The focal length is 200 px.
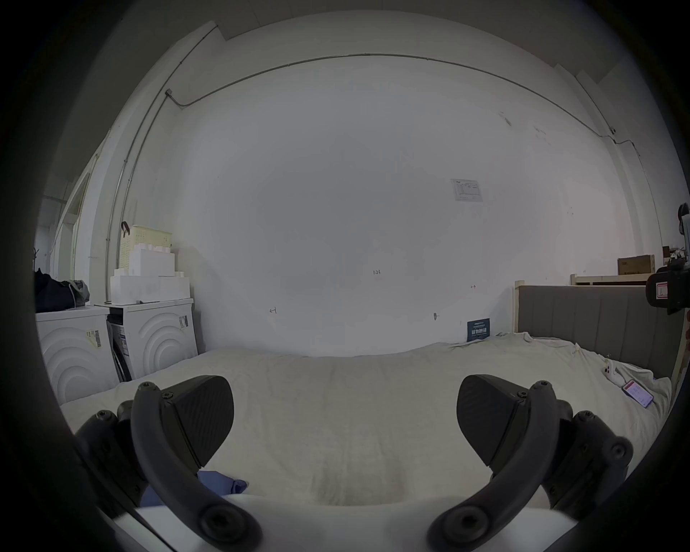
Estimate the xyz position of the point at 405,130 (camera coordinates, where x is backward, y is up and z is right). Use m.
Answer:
(-1.155, 1.027, 0.420)

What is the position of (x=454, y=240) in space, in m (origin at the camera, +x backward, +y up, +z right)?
(-1.125, 0.223, 0.666)

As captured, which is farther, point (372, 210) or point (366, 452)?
point (372, 210)

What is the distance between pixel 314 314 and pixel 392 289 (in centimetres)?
47.8

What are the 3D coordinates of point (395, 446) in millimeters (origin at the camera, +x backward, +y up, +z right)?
(-365, -403, 118)

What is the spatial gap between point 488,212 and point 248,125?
1921 mm

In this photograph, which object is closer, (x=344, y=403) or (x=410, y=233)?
(x=344, y=403)

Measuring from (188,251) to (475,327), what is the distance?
6.877 feet

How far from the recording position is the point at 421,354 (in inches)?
38.33

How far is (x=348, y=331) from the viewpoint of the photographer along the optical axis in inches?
45.24

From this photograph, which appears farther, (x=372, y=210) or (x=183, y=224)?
(x=183, y=224)

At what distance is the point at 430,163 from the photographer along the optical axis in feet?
3.750

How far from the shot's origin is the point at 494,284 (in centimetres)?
109.5

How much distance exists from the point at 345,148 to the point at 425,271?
94.3cm

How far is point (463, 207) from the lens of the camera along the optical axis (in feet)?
3.690

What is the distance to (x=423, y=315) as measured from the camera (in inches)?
44.24

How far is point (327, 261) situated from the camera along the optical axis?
1.174 m

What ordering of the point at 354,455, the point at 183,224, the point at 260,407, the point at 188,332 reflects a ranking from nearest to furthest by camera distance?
1. the point at 354,455
2. the point at 260,407
3. the point at 188,332
4. the point at 183,224

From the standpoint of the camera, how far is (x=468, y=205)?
1122 mm

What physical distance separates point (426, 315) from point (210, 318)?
4.741 ft

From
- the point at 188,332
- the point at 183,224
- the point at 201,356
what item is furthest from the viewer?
the point at 183,224

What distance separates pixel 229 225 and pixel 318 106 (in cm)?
112.0

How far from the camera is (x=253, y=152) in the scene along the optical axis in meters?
1.222
